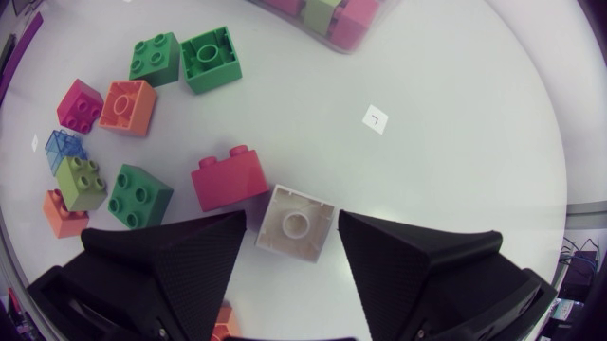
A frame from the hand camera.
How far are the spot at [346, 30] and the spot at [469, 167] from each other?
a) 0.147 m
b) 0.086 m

a)

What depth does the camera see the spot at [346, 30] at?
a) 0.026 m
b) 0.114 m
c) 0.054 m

b)

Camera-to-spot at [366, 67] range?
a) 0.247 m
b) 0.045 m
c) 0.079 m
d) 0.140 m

d)

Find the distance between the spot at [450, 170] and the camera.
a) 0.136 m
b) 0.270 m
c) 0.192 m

a)

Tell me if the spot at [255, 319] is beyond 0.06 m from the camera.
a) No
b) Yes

b)

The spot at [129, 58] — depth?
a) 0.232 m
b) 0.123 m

b)

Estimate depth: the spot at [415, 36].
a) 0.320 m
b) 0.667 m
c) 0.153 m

c)

